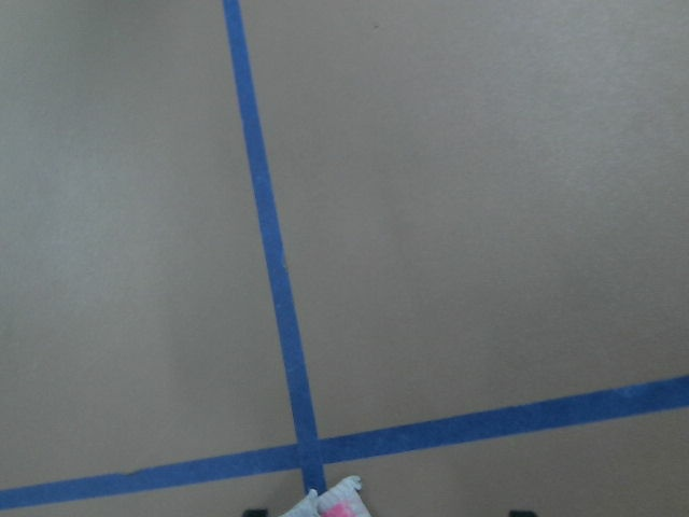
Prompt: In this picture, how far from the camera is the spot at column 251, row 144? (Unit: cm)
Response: 25.3 centimetres or so.

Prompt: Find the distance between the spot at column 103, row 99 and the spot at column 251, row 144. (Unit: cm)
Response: About 11.3 centimetres apart.

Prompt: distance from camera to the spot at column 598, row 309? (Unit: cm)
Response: Roughly 18.3 centimetres from the viewpoint.

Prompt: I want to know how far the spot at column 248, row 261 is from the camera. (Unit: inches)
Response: Roughly 9.4 inches.

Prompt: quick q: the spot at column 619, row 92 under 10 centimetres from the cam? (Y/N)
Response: N

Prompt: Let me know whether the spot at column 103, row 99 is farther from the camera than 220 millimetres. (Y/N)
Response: Y

